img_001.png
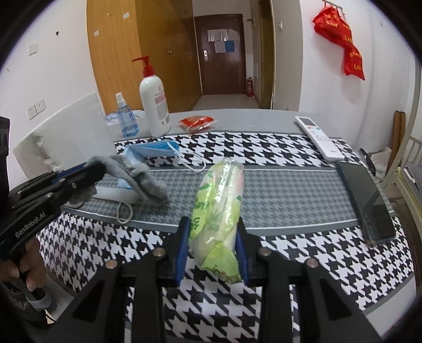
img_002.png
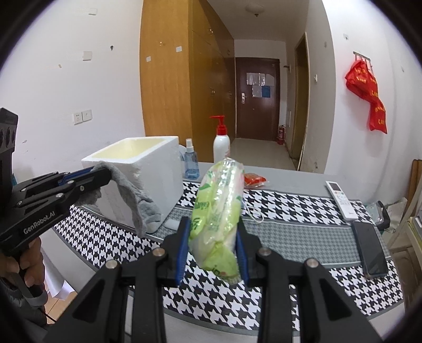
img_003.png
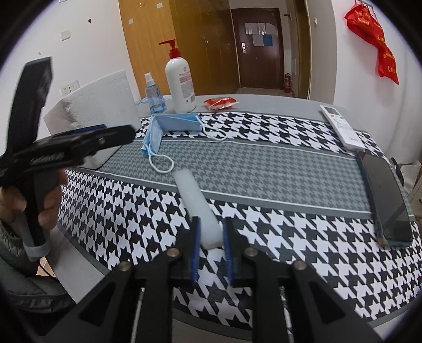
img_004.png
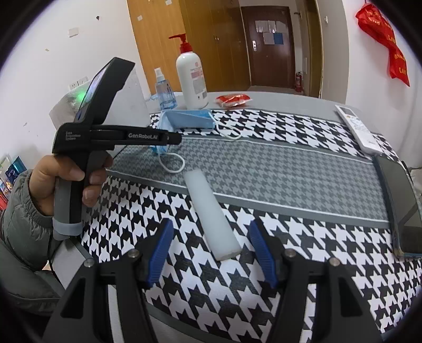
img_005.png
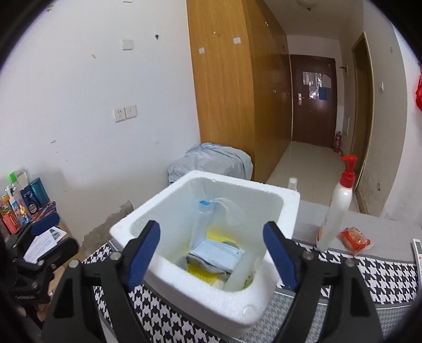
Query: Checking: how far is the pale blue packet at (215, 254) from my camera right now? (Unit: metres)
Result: approximately 0.24 m
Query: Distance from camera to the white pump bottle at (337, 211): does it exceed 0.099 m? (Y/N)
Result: Y
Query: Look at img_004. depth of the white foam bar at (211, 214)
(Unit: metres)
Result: approximately 0.14 m
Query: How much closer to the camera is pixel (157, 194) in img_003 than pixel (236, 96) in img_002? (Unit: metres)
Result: 3.23 m
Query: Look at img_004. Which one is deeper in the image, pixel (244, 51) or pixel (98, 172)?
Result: pixel (244, 51)
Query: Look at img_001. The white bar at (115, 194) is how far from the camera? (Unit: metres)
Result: approximately 0.22 m
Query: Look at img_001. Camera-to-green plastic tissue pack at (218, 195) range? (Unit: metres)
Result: approximately 0.11 m
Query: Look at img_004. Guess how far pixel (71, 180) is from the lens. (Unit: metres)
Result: approximately 0.12 m
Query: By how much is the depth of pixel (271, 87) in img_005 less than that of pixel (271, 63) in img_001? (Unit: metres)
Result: 0.41 m
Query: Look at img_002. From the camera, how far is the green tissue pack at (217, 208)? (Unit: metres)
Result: approximately 0.11 m
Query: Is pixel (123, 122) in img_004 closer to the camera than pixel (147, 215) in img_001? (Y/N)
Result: N
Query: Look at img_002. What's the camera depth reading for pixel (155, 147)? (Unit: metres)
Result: approximately 0.29 m
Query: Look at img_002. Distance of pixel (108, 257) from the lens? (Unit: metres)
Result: approximately 0.24 m
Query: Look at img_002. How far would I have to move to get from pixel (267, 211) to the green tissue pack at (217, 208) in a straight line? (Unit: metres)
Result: approximately 0.29 m
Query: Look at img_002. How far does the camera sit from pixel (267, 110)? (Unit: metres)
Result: approximately 3.36 m
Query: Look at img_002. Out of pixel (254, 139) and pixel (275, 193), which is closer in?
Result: pixel (275, 193)
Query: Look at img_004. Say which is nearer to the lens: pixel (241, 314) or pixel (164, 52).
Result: pixel (241, 314)
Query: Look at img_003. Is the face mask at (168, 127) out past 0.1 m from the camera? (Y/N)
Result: Y
